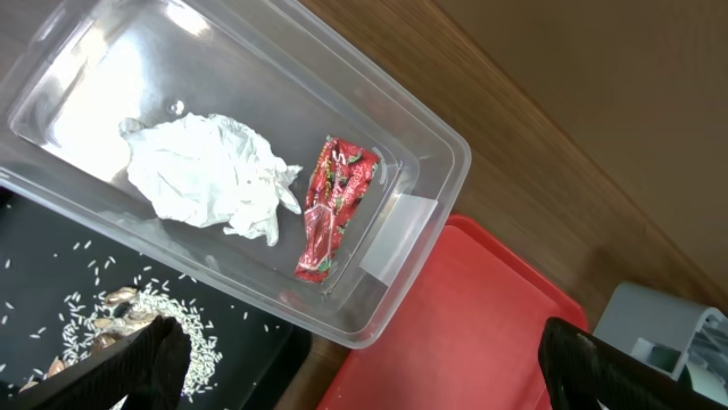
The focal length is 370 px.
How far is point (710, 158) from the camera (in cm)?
38.9
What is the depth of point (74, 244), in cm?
29.5
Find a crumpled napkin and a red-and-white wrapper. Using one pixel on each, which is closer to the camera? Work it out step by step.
Crumpled napkin: at (211, 177), depth ≈ 29.4 cm
Red-and-white wrapper: at (330, 205), depth ≈ 34.5 cm
Comparison: 29.4 < 34.5
Closer to the camera: crumpled napkin
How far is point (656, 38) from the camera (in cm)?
30.9
